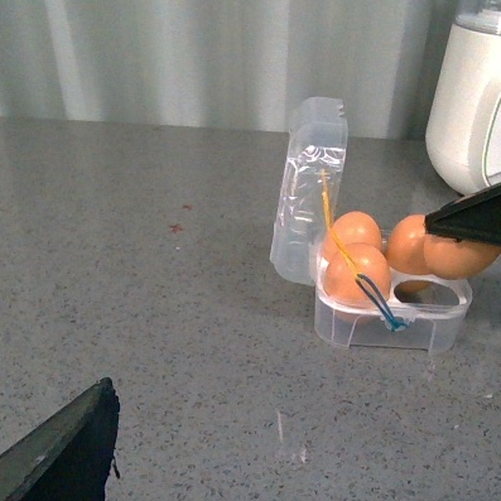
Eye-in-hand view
(1) The distance from the gripper fingertips to the egg located at 453,259 is what, in millimeters? A rough figure will do.
Solution: roughly 222 millimeters
